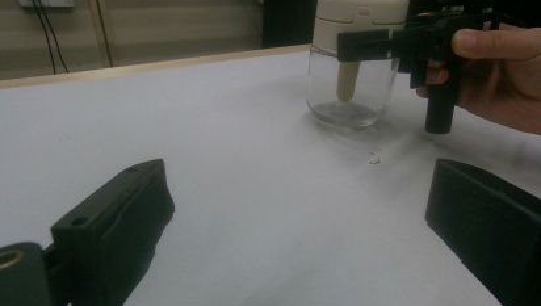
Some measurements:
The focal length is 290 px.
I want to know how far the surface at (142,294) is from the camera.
It's about 140 mm away.
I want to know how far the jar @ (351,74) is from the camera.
It's about 255 mm away.
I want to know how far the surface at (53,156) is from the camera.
It's about 221 mm away.
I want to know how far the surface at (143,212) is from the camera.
It's about 73 mm away.
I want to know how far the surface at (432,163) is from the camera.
It's about 269 mm away.
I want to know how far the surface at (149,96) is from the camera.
It's about 322 mm away.
